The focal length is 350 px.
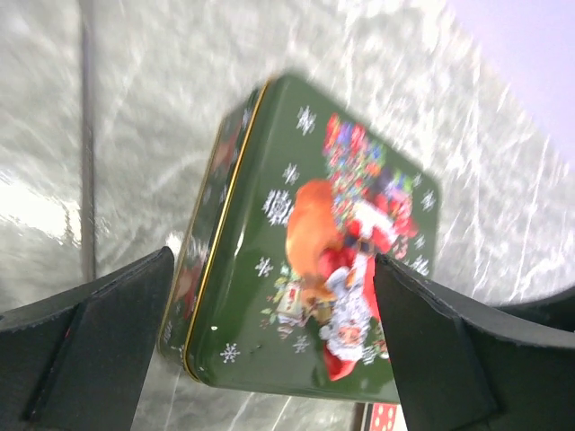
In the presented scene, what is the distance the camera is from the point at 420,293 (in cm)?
9.9

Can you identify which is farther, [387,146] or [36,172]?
[387,146]

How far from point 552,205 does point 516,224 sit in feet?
0.506

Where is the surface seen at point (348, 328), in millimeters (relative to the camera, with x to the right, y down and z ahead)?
(35, 63, 201)

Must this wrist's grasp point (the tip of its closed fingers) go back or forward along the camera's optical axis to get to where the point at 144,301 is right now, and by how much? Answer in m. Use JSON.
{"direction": "back", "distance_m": 0.030}

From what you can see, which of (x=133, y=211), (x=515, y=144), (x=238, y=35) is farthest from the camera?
(x=515, y=144)

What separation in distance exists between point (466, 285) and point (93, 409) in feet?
1.318

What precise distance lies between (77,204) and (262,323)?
11.8cm

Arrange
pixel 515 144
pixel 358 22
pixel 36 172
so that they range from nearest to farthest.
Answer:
pixel 36 172 → pixel 358 22 → pixel 515 144

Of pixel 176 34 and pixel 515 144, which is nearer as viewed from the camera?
pixel 176 34

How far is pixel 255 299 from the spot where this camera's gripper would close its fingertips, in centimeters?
2.9

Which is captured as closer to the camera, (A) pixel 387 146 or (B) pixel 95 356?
(B) pixel 95 356

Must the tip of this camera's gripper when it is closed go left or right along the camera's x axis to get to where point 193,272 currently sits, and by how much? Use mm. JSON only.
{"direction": "left", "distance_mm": 41}

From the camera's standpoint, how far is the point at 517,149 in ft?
1.721

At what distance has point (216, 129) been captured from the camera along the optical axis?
240mm

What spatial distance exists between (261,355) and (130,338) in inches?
2.91

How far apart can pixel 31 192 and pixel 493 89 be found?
0.563 metres

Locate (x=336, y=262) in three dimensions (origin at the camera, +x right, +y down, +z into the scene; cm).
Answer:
(2.8, 2.5, 19.9)

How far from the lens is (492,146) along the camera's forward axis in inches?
18.74

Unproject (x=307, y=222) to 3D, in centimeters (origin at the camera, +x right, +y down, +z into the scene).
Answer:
(1.1, 0.2, 18.9)

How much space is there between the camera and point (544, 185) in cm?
57.2

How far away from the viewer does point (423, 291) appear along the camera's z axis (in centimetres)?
10.1

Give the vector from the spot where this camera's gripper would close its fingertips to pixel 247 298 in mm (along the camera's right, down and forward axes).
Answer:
(-12, 20, 16)

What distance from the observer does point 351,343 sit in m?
0.203

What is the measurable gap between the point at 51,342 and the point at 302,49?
0.284 m

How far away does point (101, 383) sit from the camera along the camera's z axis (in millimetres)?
93

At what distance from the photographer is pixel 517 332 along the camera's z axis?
71 mm
